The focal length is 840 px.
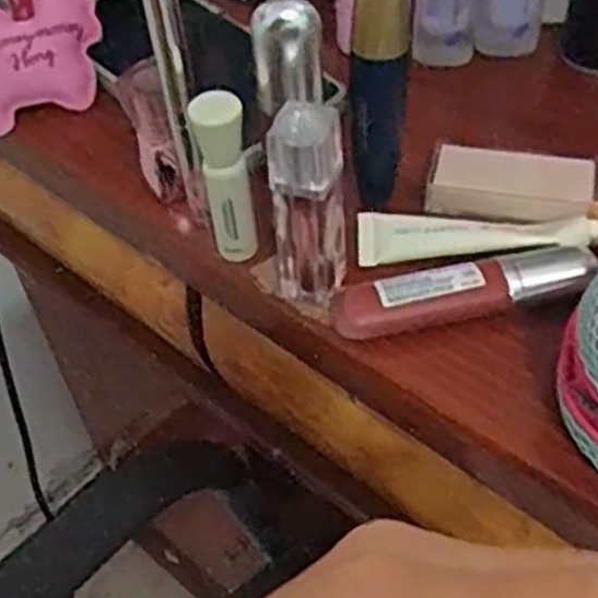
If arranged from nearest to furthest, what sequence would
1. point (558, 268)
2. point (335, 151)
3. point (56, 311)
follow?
point (335, 151) < point (558, 268) < point (56, 311)

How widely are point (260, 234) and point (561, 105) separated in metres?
0.199

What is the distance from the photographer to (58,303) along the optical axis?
0.720m

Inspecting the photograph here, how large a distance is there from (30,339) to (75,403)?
0.093 meters

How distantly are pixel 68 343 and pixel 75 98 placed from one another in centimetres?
37.1

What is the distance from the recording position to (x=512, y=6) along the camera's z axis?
1.371 feet

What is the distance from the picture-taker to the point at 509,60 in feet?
1.451

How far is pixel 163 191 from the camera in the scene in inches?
14.89

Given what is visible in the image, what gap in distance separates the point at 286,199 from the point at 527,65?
0.663 feet

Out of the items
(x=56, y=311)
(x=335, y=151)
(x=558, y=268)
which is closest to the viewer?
(x=335, y=151)

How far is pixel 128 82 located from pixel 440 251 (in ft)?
0.478

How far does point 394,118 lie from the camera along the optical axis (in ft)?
1.145

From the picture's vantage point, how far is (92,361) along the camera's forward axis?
30.57 inches

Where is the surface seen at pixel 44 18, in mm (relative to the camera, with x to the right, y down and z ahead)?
(-123, -134, 415)

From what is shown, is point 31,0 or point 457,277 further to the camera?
point 31,0

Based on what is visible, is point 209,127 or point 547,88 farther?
point 547,88

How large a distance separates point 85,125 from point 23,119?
3.0cm

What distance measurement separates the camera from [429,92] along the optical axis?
44.6 cm

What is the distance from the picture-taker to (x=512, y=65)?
0.445m

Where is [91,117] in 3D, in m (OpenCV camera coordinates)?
(-0.105, -0.091, 0.432)

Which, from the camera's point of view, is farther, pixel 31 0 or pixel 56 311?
pixel 56 311

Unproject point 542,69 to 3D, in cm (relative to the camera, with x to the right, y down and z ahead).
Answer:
(12.6, -11.7, 44.6)

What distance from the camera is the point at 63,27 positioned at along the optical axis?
41.7cm
